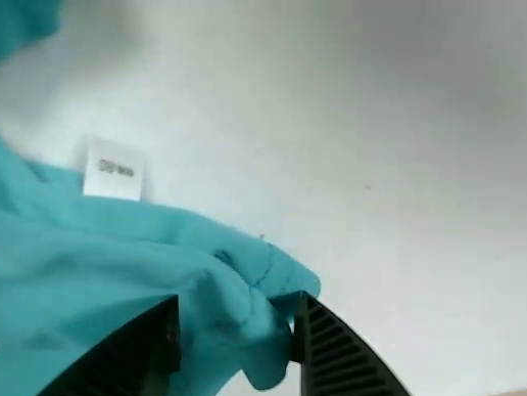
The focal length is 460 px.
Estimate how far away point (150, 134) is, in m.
0.129
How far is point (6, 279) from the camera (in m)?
0.130
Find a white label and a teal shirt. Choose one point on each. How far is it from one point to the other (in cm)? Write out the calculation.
White label: at (114, 177), depth ≈ 13.0 cm
Teal shirt: at (42, 266), depth ≈ 12.9 cm
Gap across the image ≈ 3.2 cm
Depth gap = 13.0 − 12.9 = 0.1 cm
Distance = √(gap across the image² + depth gap²) = √(3.2² + 0.1²) = 3.2 cm
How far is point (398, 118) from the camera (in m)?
0.133
